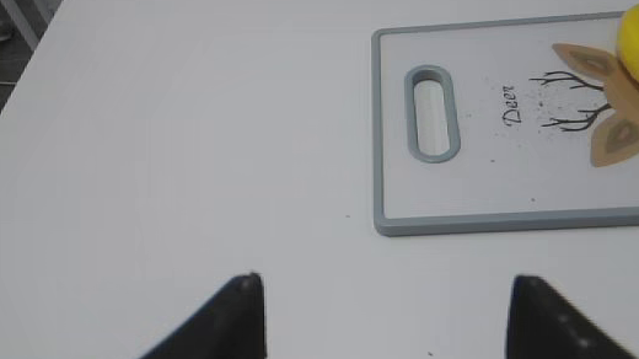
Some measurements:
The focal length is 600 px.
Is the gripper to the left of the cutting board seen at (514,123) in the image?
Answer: yes
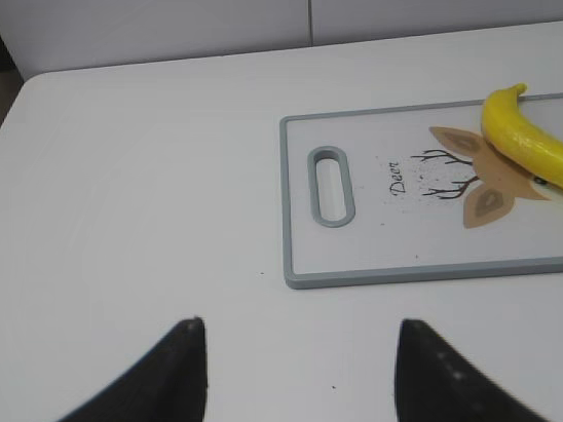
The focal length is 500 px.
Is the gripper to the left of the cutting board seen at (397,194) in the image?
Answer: yes
